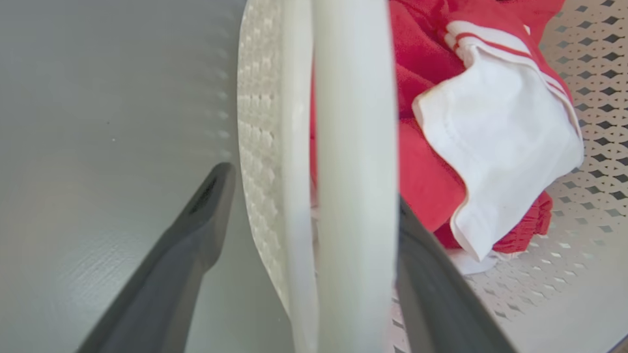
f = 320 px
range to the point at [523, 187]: 16.8 cm
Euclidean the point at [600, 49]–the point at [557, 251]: 13.5 cm
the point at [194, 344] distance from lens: 21.9 cm
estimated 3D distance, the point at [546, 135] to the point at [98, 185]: 23.0 cm
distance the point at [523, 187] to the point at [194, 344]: 22.5 cm
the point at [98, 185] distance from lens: 15.9 cm
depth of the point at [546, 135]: 16.1 cm
